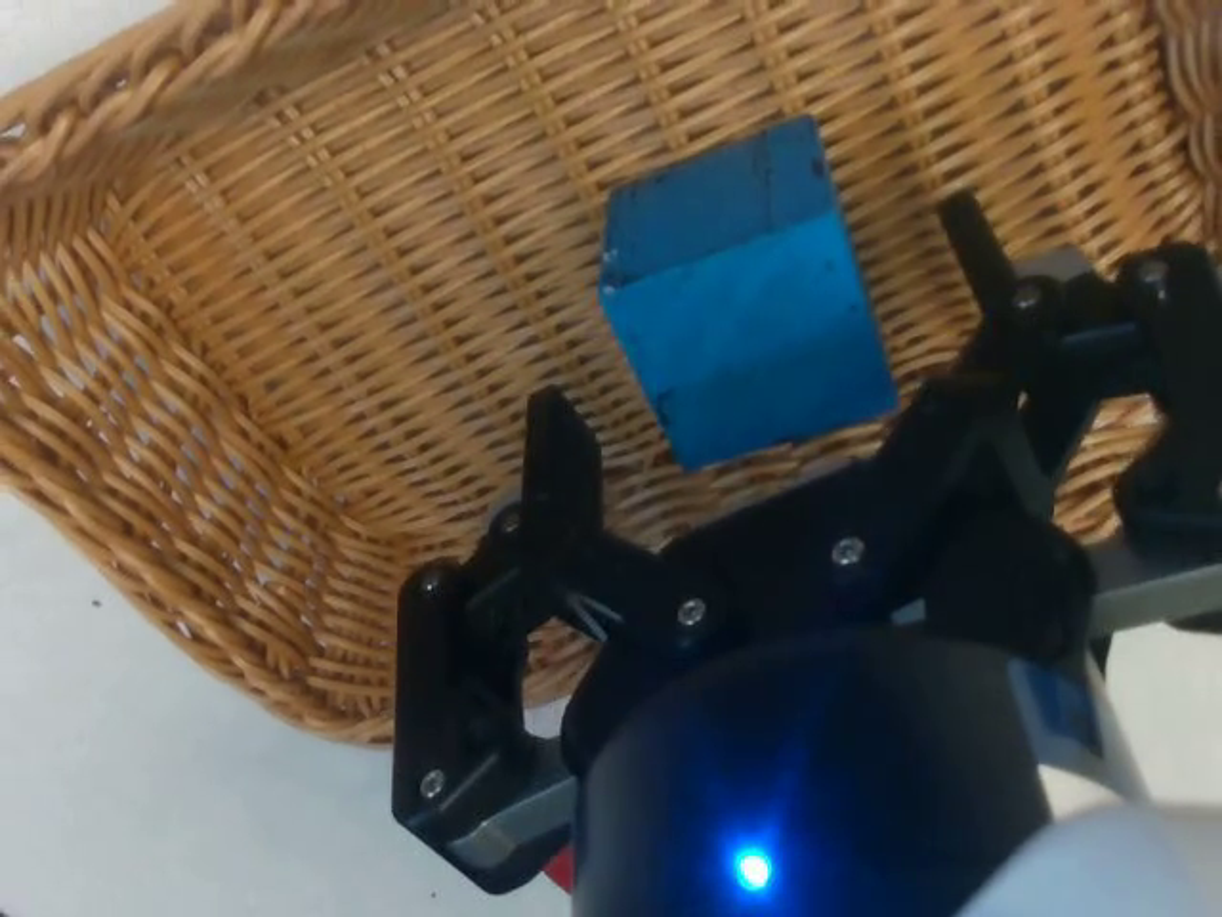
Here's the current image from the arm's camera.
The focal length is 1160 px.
**Question:** I'd like to know the width of the blue cube seen at x=749, y=298. In millimeters, please. Leave out the unit.
**Answer:** 49

**Question:** Which is nearer in depth, the wicker basket seen at x=230, y=344 or the blue cube seen at x=749, y=298?
**Answer:** blue cube

